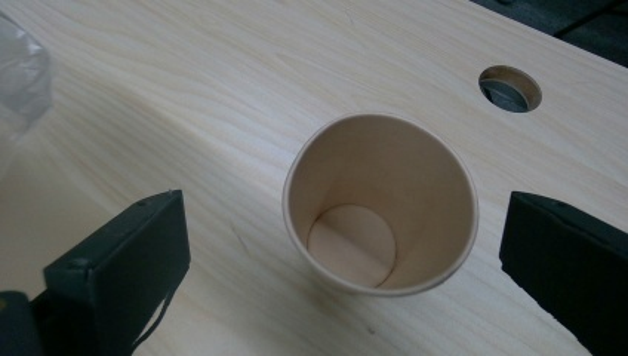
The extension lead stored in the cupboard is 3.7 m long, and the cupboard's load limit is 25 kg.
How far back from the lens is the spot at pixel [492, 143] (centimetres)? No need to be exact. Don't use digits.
Twenty-three centimetres.
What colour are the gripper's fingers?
The gripper's fingers are black.
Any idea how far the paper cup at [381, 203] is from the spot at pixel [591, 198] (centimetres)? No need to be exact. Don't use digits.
Fifteen centimetres.
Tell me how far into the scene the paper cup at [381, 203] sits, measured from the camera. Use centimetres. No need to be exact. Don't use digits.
Nineteen centimetres.
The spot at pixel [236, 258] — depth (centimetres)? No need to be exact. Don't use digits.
Nineteen centimetres.
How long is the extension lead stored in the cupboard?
3.7 m
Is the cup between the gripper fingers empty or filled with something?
The cup is empty.
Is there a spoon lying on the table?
No, there isn't.
